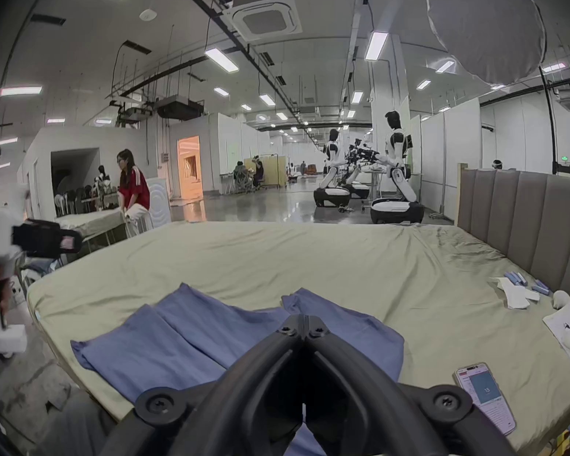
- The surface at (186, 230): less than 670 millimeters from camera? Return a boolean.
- false
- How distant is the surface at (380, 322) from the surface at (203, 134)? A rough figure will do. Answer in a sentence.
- As the crow flies, the surface at (203, 134) to the surface at (380, 322) is 8318 millimeters.
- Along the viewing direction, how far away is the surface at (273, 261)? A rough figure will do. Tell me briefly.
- The surface at (273, 261) sits 710 millimeters from the camera.
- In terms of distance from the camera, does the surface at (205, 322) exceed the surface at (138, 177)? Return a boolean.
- false
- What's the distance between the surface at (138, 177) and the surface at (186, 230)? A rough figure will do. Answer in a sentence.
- The 3D distance between the surface at (138, 177) and the surface at (186, 230) comes to 1508 millimeters.
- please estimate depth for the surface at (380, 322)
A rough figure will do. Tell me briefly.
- The depth of the surface at (380, 322) is 349 millimeters.
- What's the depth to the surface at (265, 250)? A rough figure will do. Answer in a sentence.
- The image puts the surface at (265, 250) at a depth of 809 millimeters.
